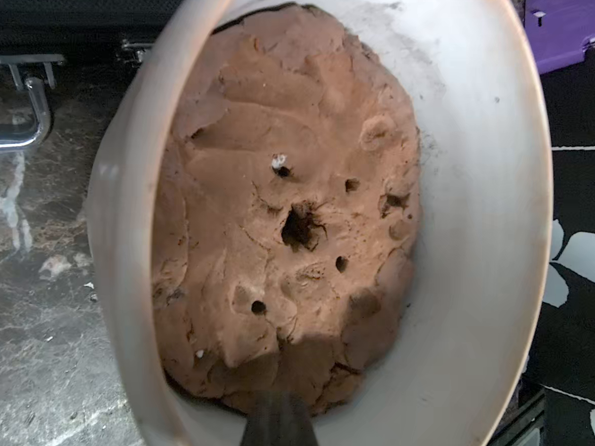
**Question:** Determine how far the end effector tips are from the lumpy brown mass. Answer in inches.
**Answer:** 3.6

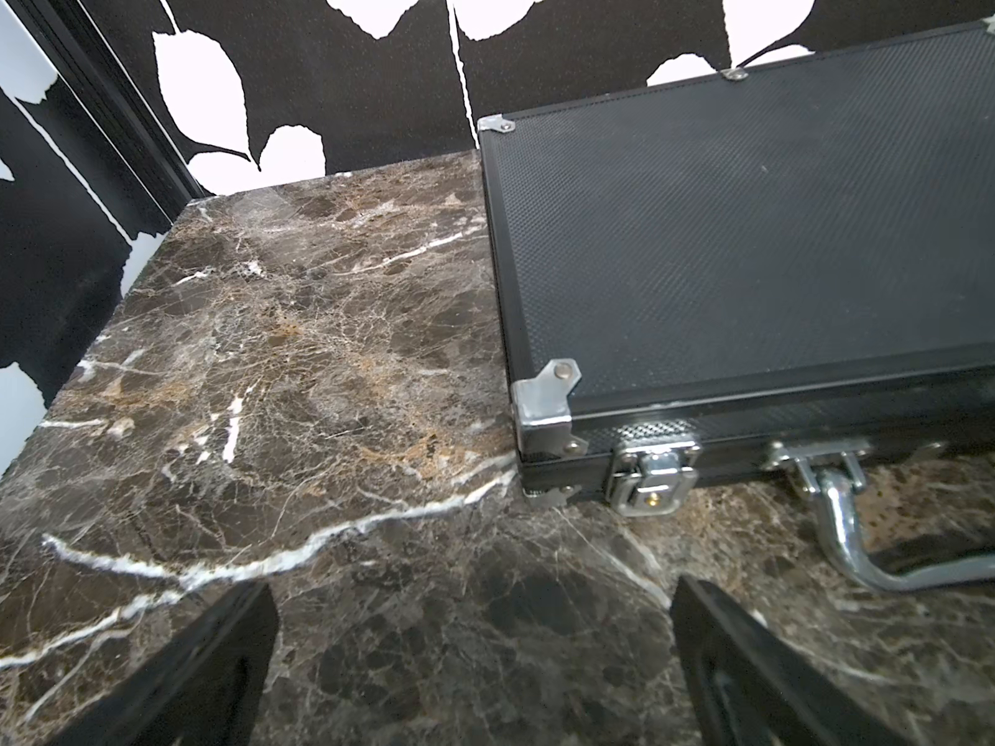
**Question:** Determine how far the end effector tips are from the metal handle. Answer in inches.
**Answer:** 4.9

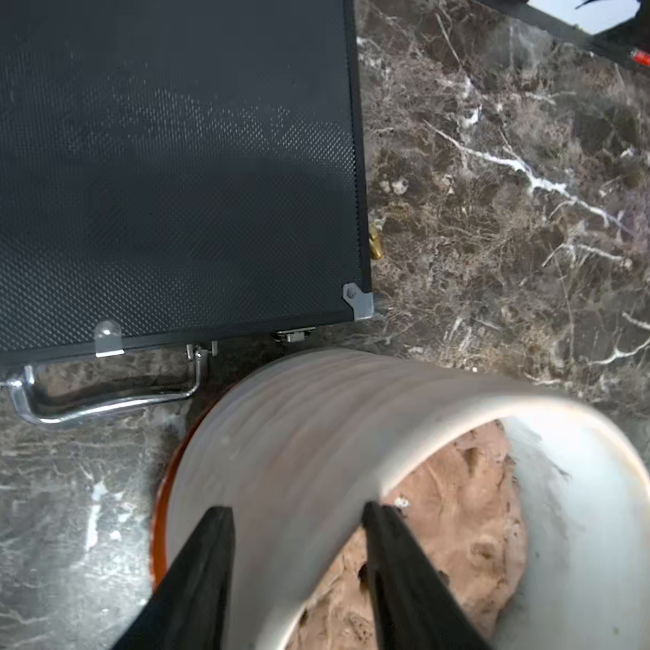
**Question:** Determine how far the end effector tips are from the metal handle. Answer in inches.
**Answer:** 7.4

